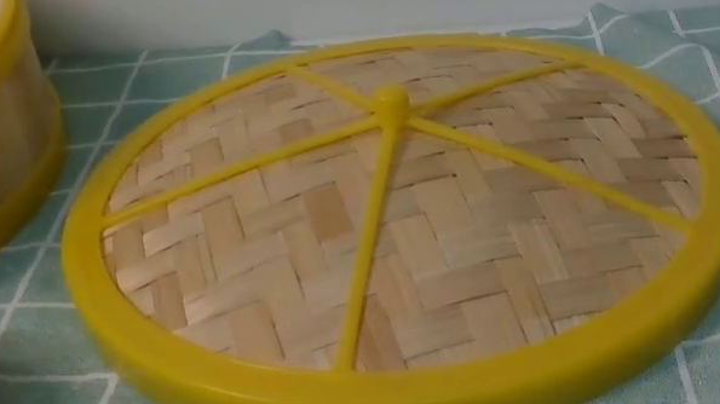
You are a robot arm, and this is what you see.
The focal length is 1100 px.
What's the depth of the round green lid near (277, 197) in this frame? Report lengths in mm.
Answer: not found
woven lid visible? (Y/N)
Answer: Y
